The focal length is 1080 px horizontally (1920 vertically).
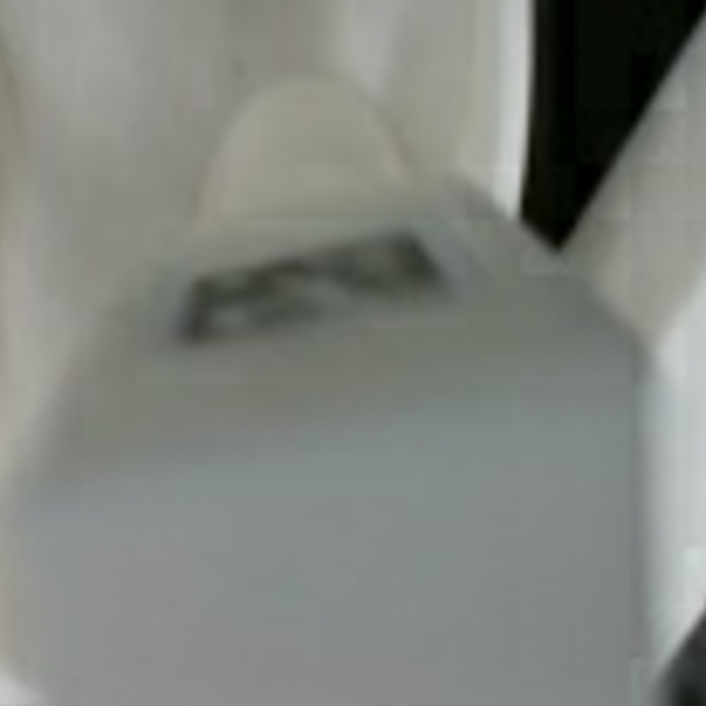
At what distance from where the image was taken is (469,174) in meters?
0.140

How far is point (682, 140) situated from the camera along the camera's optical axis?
14.0 cm

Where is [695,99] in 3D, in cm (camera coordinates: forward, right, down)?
(14.1, 4.4, -1.9)

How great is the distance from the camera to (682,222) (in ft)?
0.439

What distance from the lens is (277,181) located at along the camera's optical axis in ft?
0.474

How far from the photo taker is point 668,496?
0.449ft

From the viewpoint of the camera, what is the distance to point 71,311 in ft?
0.494

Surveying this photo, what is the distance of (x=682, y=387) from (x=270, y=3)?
0.059 meters

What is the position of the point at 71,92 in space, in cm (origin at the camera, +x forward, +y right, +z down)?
(14.3, -3.8, -2.0)

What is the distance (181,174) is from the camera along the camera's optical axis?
147mm

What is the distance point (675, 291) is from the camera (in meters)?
0.132

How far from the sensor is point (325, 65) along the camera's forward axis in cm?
14.4

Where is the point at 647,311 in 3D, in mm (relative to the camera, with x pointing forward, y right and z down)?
(134, 36, -3)
